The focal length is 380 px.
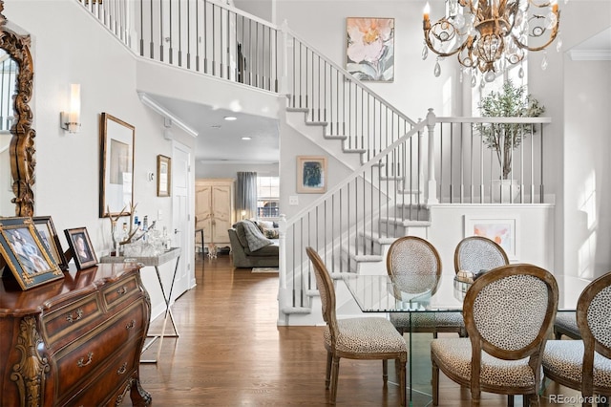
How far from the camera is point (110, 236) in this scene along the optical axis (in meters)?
3.45

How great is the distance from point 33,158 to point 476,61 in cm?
311

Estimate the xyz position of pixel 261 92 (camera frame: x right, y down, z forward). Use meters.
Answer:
(-0.56, -1.39, 4.78)

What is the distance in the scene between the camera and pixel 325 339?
8.43 feet

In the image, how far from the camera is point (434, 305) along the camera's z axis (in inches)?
89.3

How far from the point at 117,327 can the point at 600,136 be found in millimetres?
4715

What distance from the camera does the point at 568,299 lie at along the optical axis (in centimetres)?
239

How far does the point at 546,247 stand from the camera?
414 cm

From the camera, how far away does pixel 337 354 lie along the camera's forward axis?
7.94ft

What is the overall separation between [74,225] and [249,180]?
7534mm

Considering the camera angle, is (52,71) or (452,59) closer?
(52,71)

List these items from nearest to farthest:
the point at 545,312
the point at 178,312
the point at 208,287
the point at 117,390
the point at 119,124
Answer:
the point at 545,312
the point at 117,390
the point at 119,124
the point at 178,312
the point at 208,287

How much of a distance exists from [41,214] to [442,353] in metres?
2.57

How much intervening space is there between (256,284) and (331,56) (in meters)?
3.95

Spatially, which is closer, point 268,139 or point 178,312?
point 178,312

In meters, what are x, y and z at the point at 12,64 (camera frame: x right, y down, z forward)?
(-1.63, -0.78, 2.13)

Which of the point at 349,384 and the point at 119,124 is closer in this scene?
the point at 349,384

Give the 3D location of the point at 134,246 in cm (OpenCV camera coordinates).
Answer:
(-147, 37, 326)

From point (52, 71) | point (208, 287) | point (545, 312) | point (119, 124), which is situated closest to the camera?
point (545, 312)

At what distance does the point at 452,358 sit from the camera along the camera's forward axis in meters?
2.05

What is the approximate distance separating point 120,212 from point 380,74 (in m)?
4.65

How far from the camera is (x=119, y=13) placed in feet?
12.0

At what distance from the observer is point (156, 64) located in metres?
4.02
